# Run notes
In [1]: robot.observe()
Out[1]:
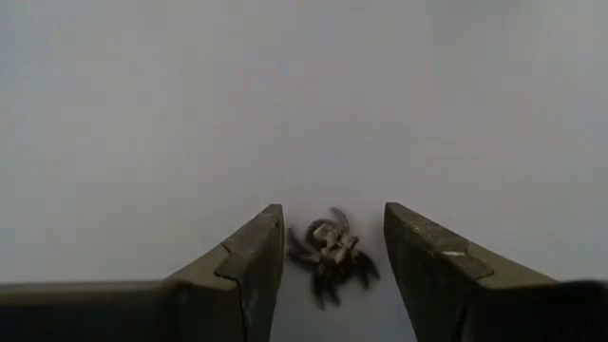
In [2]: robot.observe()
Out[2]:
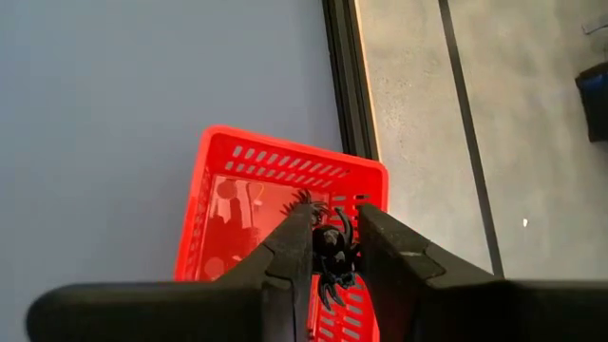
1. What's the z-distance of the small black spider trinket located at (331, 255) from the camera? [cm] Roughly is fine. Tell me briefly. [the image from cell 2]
It's about 10cm away.
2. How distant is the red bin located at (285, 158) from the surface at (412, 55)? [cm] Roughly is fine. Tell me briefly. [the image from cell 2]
The distance is about 141cm.
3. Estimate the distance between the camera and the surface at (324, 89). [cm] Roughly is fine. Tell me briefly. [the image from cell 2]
The camera is 25cm from the surface at (324, 89).
